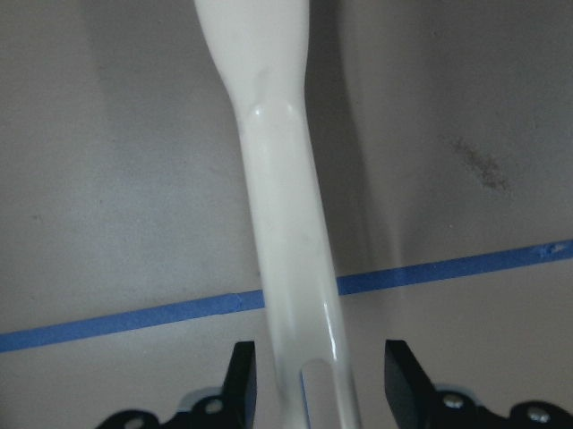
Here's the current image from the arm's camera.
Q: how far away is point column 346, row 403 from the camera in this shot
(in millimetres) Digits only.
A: 127
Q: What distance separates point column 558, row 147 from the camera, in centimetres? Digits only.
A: 19.8
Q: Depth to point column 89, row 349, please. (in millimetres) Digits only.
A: 212
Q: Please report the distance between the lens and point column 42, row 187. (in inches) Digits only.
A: 7.6
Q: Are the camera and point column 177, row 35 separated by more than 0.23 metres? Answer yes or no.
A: no
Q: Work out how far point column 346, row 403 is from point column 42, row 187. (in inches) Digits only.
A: 6.5
